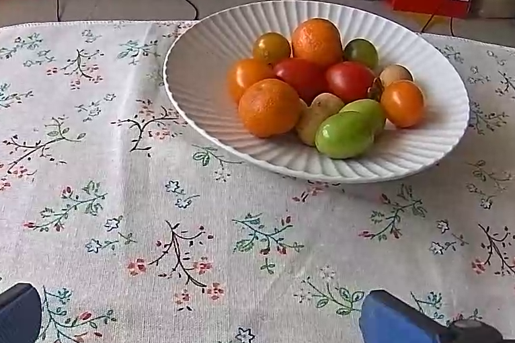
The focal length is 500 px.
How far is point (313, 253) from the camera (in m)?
0.270
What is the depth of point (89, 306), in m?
0.245
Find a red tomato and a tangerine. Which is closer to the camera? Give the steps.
Red tomato: pixel (304, 72), depth ~ 32.9 cm
Tangerine: pixel (270, 108), depth ~ 28.3 cm
Compare the depths: 28.3 < 32.9
Closer: tangerine
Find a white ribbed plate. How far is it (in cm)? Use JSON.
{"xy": [200, 60], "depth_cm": 34.7}
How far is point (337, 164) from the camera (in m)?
0.273
